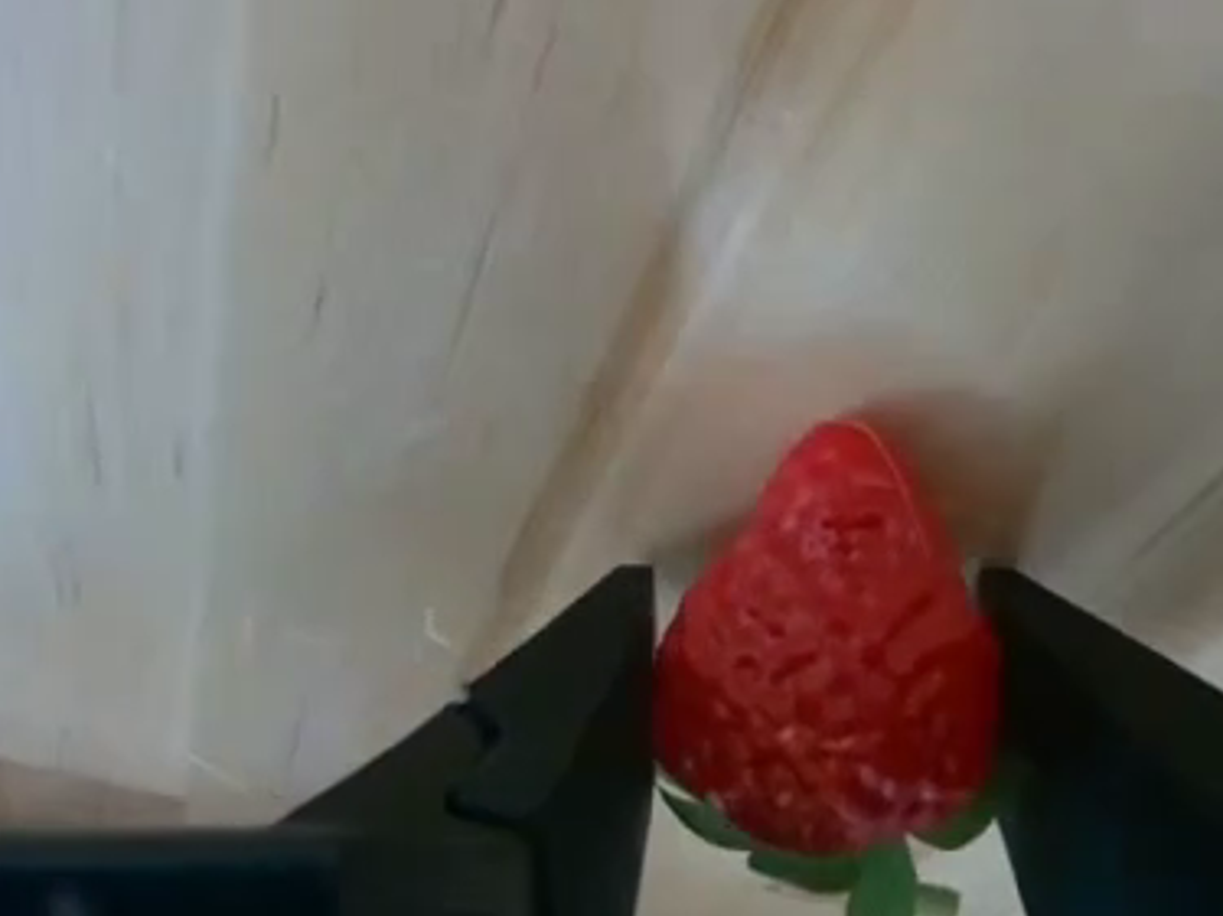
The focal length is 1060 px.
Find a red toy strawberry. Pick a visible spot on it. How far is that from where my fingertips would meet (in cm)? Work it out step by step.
Where the fingertips would meet: at (811, 619), depth ≈ 11.0 cm
Red toy strawberry: at (823, 663), depth ≈ 8.7 cm
Ahead = object depth - fingertip depth = 8.7 - 11.0 = -2.3 cm
Right of the fingertips ≈ -0.1 cm
Down from the fingertips ≈ 0.0 cm
Straight-line distance = √(ahead² + right² + down²) = √((-2.3)² + (-0.1)² + 0.0²) = 2.3 cm
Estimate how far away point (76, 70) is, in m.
0.072
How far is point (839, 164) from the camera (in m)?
0.077
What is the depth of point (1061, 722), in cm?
7.9
